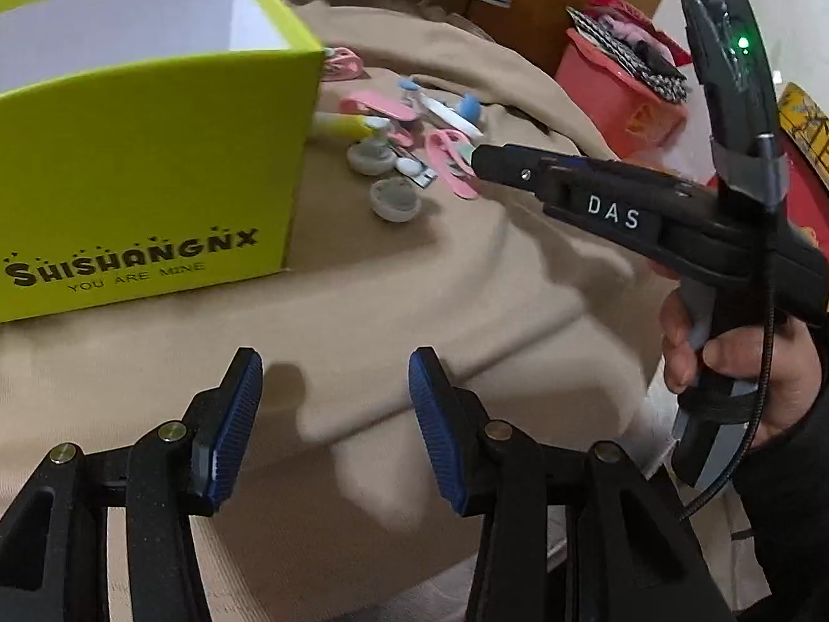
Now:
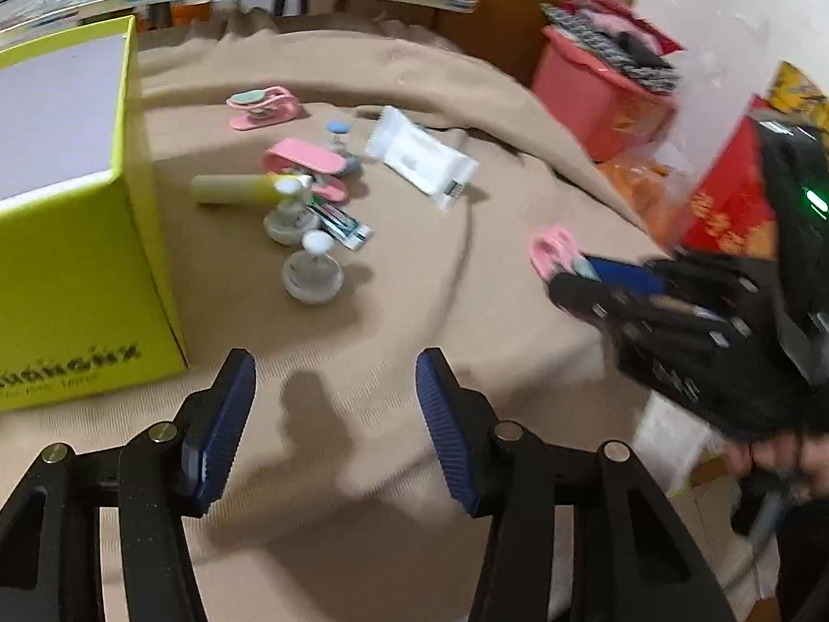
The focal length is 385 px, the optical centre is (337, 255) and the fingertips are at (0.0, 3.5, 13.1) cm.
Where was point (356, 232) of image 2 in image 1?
[424, 173]
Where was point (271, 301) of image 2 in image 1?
[357, 218]
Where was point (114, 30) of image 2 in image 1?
out of view
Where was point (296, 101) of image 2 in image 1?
[360, 62]
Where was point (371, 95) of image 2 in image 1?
[424, 66]
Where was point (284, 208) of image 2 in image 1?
[370, 141]
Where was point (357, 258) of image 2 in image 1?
[426, 194]
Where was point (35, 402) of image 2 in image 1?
[119, 298]
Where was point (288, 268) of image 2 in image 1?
[375, 190]
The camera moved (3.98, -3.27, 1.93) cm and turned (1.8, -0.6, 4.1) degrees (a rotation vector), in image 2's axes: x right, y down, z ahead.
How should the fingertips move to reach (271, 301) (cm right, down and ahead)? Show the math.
In image 1: (357, 218)
Lens distortion: small
With the camera's turn undone = (357, 218) rotated by (-1.8, 0.6, -4.1) degrees = (359, 229)
Shift in x = 359 - 271 = 88 px
Pixels from centre = 359 - 337 = 22 px
Depth = (focal length × move right - pixels from centre × move ahead) / shift = (385 × 3.98 - 22 × 1.93) / 88 = (1532.3 - 42.46) / 88 = 1489.84 / 88 = 16.9 cm
Right of the camera = (x - centre x) × depth / focal length = (271 - 337) × 16.9 / 385 = -2.9 cm
Down from the camera = (y - centre y) × depth / focal length = (301 - 255) × 16.9 / 385 = 2.0 cm
From the fingertips = (right, down, depth) - fingertips = (-2.9, 2.0, 16.9) - (0.0, 3.5, 13.1) = (-2.9, -1.5, 3.8) cm
Would the fingertips close on that exact spot? no
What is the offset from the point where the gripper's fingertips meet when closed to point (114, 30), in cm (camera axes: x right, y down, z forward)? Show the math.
In image 1: out of view, so can't triangulate
Depth by eye ≈ 14.8 cm
Right of the camera ≈ -11.5 cm
Down from the camera ≈ -11.6 cm
From the fingertips = (right, down, depth) - fingertips = (-11.5, -11.6, 14.8) - (0.0, 3.5, 13.1) = (-11.5, -15.1, 1.7) cm
Would the fingertips close on that exact spot? no
